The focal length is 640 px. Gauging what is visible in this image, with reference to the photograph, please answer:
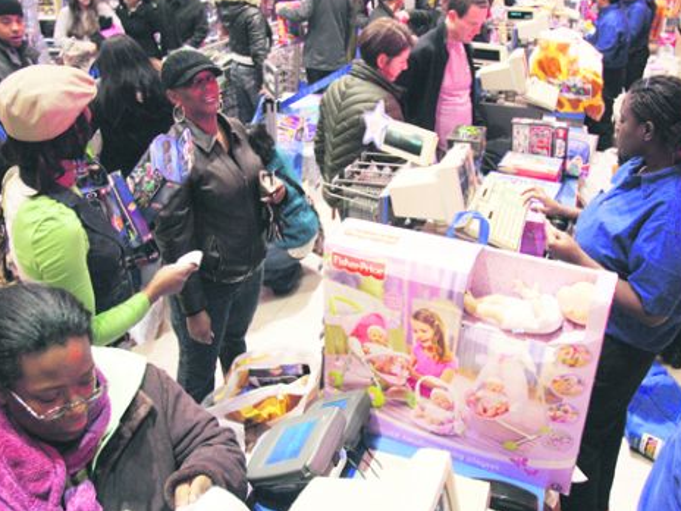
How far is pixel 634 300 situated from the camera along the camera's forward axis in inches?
79.5

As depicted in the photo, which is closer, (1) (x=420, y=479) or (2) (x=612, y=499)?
(1) (x=420, y=479)

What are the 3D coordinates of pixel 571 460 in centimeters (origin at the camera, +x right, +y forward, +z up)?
(66, 186, -58)

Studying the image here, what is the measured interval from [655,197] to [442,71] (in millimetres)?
2026

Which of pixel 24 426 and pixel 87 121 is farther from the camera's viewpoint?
pixel 87 121

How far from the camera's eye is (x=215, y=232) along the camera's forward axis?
8.46ft

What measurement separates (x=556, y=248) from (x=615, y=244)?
0.20 meters

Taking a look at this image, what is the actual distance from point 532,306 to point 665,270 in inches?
18.9

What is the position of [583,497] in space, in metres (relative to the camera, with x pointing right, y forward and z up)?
(0.97, 2.61, -0.96)

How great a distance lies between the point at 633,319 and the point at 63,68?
202cm

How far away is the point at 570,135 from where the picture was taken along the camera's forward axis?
4200 mm

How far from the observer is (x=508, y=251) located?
80.2 inches

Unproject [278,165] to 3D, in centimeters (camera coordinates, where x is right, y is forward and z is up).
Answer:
(-27, 278, 40)

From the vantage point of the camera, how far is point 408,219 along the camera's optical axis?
2536 millimetres

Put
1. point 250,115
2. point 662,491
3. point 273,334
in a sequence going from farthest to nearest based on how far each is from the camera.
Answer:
point 250,115, point 273,334, point 662,491

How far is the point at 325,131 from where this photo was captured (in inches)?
131

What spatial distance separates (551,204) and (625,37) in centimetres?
488

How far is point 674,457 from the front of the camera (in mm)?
1139

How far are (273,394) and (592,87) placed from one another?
3830 millimetres

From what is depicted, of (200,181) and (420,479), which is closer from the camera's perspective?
(420,479)

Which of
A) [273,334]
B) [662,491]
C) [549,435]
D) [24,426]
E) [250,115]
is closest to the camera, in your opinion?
[662,491]

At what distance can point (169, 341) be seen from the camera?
13.5ft

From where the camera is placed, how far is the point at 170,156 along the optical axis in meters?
2.36
